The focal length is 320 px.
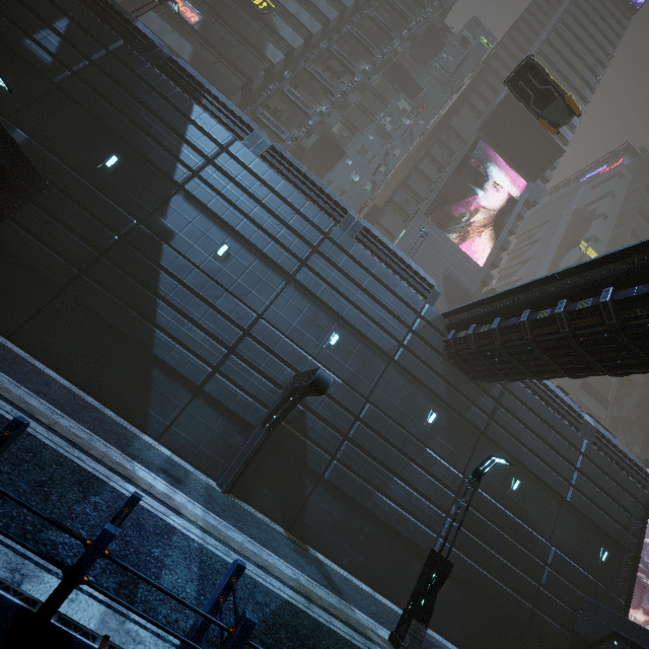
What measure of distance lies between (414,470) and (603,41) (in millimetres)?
65155

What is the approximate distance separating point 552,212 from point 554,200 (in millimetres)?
5574

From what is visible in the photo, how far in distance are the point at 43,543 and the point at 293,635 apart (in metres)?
4.35

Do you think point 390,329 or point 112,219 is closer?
point 112,219

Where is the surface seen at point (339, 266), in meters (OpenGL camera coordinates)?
(0.69, 2.74, -15.27)

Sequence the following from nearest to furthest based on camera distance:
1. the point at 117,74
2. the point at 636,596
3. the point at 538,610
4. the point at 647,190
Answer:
1. the point at 117,74
2. the point at 538,610
3. the point at 636,596
4. the point at 647,190

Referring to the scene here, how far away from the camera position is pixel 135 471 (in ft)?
25.5

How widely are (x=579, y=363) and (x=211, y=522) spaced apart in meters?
12.5

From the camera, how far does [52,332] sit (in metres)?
11.4

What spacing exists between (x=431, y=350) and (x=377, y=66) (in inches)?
1355

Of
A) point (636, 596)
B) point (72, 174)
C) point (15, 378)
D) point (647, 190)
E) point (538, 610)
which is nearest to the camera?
point (15, 378)

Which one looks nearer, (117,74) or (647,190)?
(117,74)

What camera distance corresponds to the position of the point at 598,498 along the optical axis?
687 inches

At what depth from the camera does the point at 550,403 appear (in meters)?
18.3

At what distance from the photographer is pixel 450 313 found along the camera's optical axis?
646 inches

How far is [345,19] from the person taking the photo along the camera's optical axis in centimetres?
3400

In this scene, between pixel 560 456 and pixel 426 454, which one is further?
pixel 560 456

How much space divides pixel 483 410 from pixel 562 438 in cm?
564

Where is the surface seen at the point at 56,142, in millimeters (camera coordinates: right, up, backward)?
(-10442, 7086, -12633)

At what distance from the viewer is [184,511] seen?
24.1 ft

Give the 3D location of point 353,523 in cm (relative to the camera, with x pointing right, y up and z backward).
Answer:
(118, -817, -1330)

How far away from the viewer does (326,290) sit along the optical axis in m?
14.8

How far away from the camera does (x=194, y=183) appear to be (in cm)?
1384
